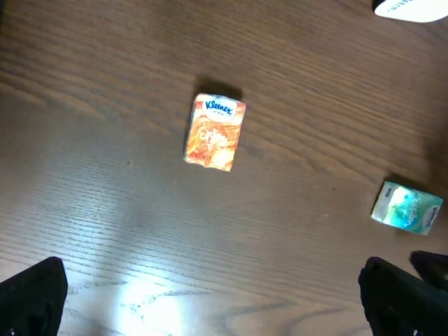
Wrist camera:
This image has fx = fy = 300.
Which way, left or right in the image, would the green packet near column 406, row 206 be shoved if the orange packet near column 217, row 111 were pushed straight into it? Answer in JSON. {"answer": "right"}
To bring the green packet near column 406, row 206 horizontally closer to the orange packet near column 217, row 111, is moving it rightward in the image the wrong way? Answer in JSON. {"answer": "yes"}
